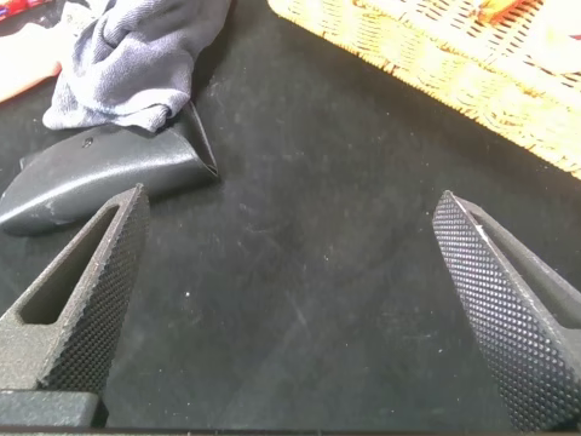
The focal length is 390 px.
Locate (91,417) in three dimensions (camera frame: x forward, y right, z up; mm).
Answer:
(60, -32, -32)

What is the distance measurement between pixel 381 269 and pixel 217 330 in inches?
4.93

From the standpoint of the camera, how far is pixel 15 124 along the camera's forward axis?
342 mm

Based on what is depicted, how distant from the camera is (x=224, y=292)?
0.943 ft

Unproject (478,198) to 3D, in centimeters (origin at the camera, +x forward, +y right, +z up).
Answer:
(27.8, 12.8, 1.4)

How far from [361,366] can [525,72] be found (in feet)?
0.657

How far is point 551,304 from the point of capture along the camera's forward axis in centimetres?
8.6

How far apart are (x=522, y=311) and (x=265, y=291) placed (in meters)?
0.212

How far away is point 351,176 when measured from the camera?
0.958 ft

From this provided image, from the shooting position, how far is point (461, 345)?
26.0 cm

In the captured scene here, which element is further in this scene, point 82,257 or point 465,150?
point 465,150

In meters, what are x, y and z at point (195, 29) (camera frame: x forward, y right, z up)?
(0.305, -0.075, 0.148)

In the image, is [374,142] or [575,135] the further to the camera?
[374,142]

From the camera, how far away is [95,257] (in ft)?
0.309

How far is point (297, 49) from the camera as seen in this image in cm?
31.9

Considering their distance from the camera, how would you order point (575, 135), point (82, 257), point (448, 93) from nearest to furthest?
point (82, 257)
point (575, 135)
point (448, 93)

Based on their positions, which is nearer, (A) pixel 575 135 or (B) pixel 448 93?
(A) pixel 575 135

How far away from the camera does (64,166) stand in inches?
11.37

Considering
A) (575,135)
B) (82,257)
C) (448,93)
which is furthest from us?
(448,93)

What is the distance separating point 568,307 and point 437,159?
8.50 inches

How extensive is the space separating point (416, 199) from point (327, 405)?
0.153 m

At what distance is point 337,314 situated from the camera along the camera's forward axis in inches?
10.78

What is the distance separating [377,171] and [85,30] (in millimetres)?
246
